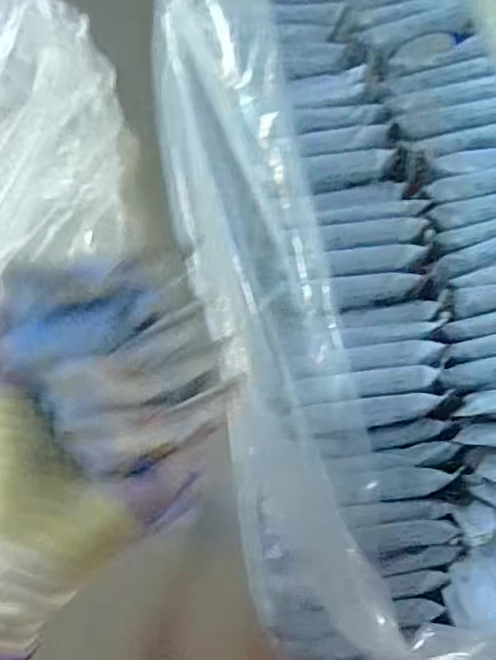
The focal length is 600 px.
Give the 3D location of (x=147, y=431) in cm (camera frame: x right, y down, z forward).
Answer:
(-4.6, 5.1, 29.4)

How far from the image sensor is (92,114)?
73.6cm

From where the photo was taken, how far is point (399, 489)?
15.93 inches

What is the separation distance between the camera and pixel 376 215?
494 millimetres

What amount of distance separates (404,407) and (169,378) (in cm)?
20.1

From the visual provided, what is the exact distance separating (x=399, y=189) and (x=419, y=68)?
113 mm

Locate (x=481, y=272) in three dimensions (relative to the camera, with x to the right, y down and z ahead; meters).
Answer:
(0.185, -0.042, 0.478)

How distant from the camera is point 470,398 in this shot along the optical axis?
43.8 centimetres

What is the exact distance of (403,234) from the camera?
485mm

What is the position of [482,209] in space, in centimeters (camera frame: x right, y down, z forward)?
(19.2, -9.1, 50.2)

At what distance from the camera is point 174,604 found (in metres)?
0.85

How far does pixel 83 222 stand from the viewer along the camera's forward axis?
2.361ft

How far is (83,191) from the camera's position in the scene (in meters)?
0.72

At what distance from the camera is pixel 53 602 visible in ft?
0.89
